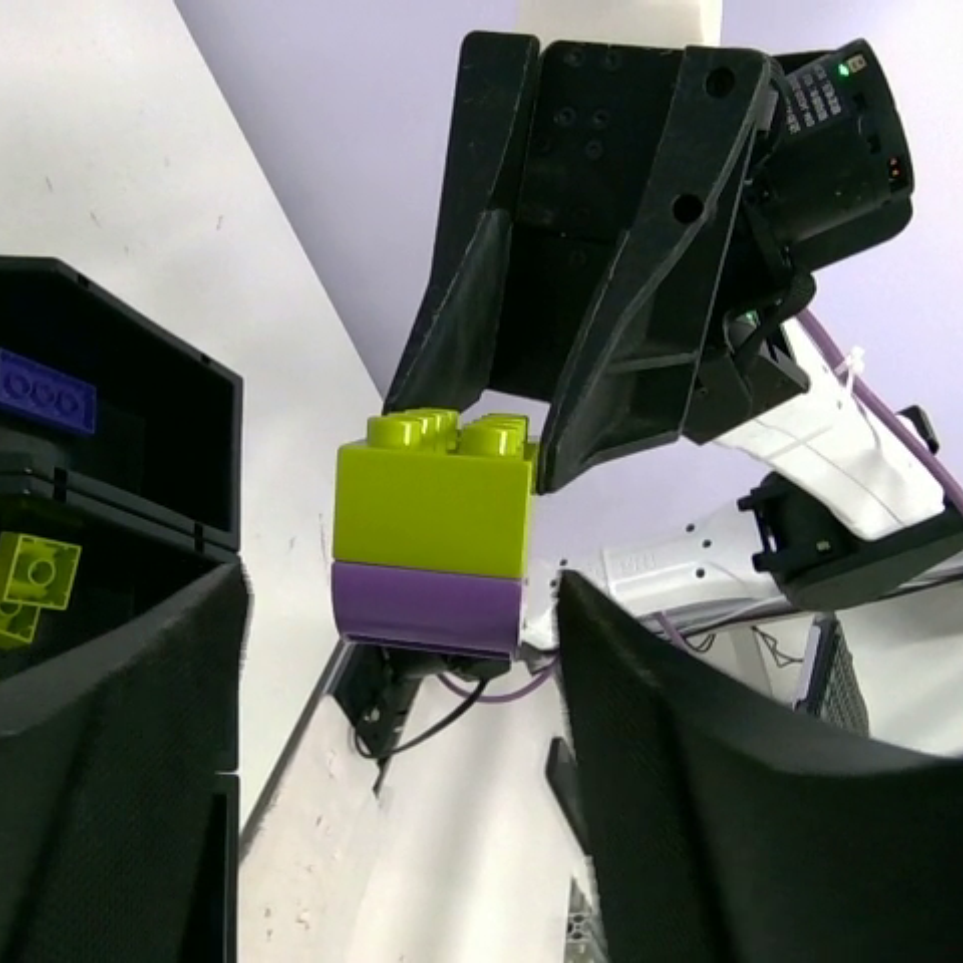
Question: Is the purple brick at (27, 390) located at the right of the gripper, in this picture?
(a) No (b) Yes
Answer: (a)

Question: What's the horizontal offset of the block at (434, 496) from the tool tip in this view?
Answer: 7mm to the right

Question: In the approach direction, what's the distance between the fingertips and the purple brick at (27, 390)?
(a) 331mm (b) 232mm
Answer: (b)

